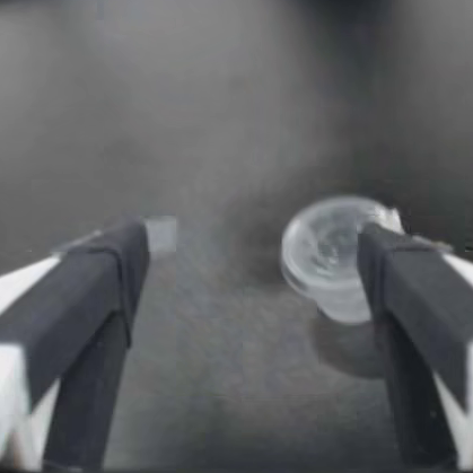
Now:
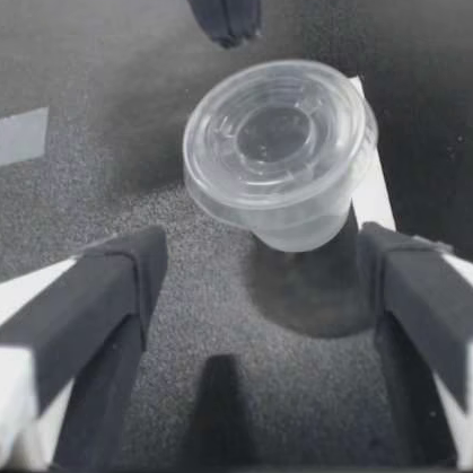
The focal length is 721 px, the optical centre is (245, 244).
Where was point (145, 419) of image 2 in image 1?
[245, 422]
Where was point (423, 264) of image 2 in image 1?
on the gripper
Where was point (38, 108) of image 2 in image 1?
[171, 219]
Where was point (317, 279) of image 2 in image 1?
[363, 341]
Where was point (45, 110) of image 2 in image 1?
[176, 220]
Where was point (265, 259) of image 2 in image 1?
[329, 327]
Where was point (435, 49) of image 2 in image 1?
[450, 197]
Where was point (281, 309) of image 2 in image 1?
[338, 359]
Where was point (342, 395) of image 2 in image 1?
[376, 413]
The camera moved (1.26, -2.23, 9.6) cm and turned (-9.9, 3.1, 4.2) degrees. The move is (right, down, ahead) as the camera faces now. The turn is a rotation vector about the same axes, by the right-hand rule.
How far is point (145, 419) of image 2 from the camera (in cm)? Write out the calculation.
Same point in image 1: (245, 422)
Lens distortion: small
With the camera's turn undone = (245, 422) rotated by (9.9, -3.1, -4.2) degrees = (215, 295)
Shift in y = 295 - 419 = -124 px
Pixels from centre = 295 - 244 = 51 px
Depth = (focal length × move down - pixels from centre × move ahead) / shift = (721 × (-2.23) - 51 × 9.6) / (-124) = (-1607.83 - 489.6) / (-124) = -2097.43 / (-124) = 16.9 cm
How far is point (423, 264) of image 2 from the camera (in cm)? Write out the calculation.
Same point in image 1: it moves with the camera, so can't triangulate
Depth by eye ≈ 9.6 cm
